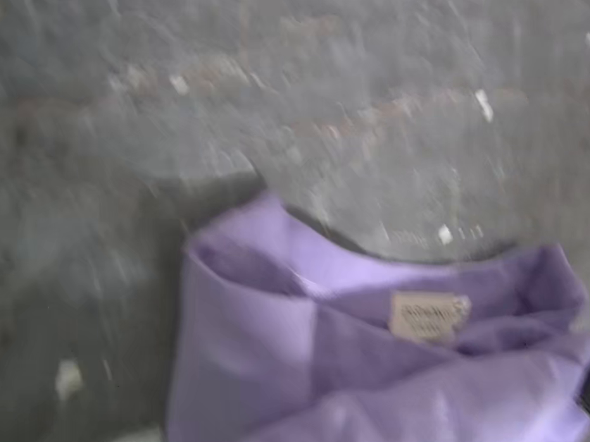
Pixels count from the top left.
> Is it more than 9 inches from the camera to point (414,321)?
No
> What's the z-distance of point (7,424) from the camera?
3.3 inches
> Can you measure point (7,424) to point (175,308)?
1.5 inches
